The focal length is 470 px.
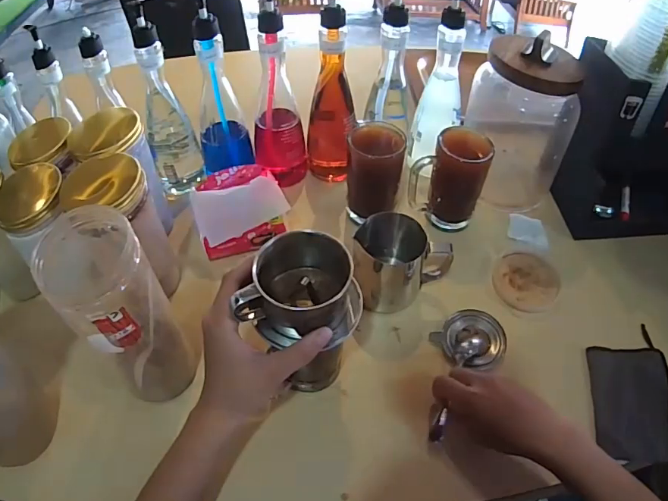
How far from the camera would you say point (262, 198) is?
535 millimetres

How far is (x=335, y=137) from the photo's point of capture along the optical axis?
0.597 m

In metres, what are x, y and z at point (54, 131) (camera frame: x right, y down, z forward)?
(-0.384, -0.164, 0.543)

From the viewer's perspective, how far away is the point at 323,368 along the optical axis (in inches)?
17.57

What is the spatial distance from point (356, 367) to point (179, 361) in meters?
0.185

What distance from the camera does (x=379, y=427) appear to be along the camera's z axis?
0.435 meters

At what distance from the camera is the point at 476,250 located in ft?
1.910

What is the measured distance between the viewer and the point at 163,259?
1.640 ft

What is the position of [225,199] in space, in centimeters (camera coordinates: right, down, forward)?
(-12.6, -5.9, 52.9)

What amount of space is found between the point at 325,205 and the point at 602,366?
41.2 cm

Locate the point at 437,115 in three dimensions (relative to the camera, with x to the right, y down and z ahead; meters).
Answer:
(0.137, -0.179, 0.590)

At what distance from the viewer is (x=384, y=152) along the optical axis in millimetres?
521

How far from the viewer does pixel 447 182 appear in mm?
555

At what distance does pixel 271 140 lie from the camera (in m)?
0.588
